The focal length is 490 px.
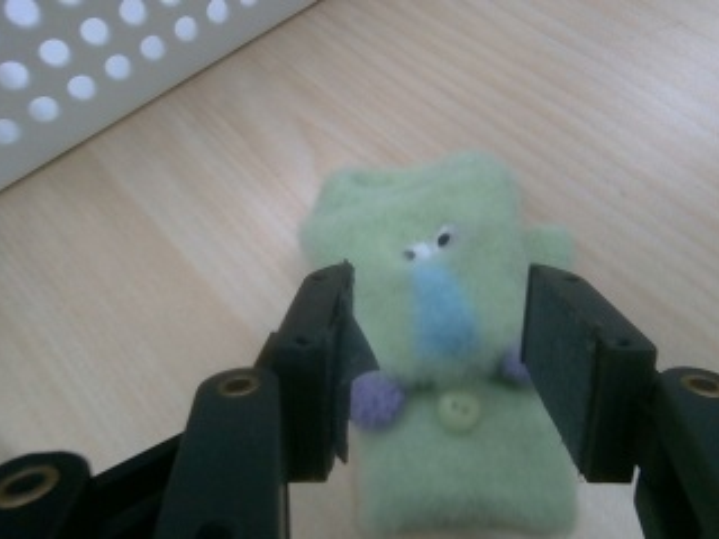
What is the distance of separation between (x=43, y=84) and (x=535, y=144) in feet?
0.586

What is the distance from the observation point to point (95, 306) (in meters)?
0.173

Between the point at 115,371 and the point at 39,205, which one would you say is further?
the point at 39,205

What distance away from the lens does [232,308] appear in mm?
168

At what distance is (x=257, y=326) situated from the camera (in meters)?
0.164

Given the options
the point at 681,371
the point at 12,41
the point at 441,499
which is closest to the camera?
the point at 681,371

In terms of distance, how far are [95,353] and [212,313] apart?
0.128ft

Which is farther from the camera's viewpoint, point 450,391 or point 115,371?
point 115,371

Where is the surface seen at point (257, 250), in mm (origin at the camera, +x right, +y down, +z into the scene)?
(-36, -7, 177)

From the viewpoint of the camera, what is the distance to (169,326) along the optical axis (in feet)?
0.548

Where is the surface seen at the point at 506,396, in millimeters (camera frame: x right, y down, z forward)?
(40, 35, 131)

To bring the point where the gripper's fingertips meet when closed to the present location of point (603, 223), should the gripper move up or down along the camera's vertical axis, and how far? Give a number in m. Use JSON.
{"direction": "up", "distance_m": 0.023}

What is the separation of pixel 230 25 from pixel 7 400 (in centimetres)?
16.1

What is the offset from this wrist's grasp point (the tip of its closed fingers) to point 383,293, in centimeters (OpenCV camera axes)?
(-1.0, 0.0, 2.7)

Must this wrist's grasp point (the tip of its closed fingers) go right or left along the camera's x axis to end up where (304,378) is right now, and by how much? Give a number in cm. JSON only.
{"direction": "left", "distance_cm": 2.5}

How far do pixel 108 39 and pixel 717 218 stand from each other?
22.6 centimetres

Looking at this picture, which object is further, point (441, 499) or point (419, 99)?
point (419, 99)

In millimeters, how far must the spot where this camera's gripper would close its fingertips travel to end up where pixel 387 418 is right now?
39

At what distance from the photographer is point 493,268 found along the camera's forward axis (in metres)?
0.137

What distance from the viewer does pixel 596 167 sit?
17.8 centimetres

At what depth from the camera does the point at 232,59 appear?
0.721 feet

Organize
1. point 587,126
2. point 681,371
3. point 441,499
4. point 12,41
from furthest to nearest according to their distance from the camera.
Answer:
point 587,126, point 12,41, point 441,499, point 681,371

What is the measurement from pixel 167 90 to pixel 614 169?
186mm

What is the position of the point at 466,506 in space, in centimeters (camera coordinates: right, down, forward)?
(2.7, 6.0, 12.1)

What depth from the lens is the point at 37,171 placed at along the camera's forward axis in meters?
0.201

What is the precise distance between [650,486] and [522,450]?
0.064m

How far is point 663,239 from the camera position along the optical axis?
16.3 centimetres
